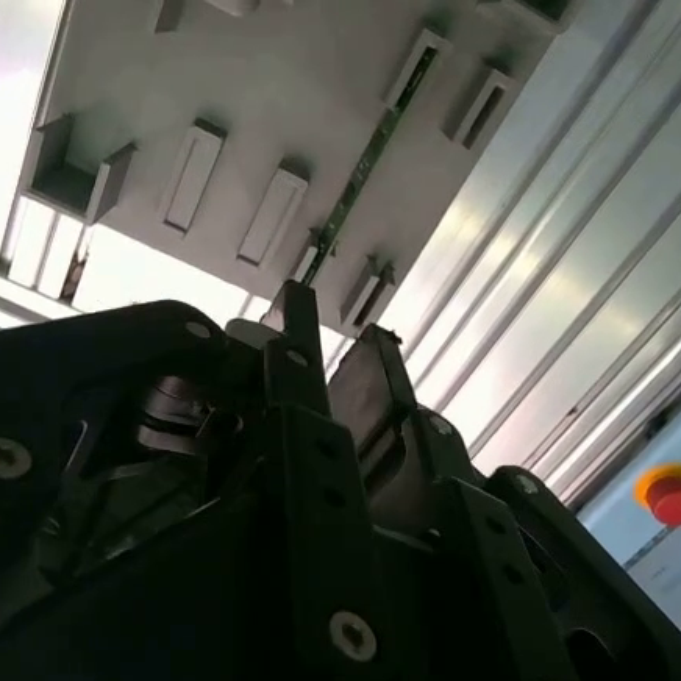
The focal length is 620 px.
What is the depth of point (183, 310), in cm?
11.7
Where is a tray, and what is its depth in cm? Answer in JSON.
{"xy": [266, 94], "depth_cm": 30.1}
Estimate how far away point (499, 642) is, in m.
0.073
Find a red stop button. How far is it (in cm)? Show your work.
Pixel: (673, 497)
Edge pixels: (657, 465), (679, 526)
Apparent span = sqrt((679 - 657)^2 + (526 - 465)^2) = 65 px
Actual span: about 3.7 cm
Depth = focal length * actual span / apparent span = 620 * 3.7 / 65 = 35.3 cm
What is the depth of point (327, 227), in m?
0.332
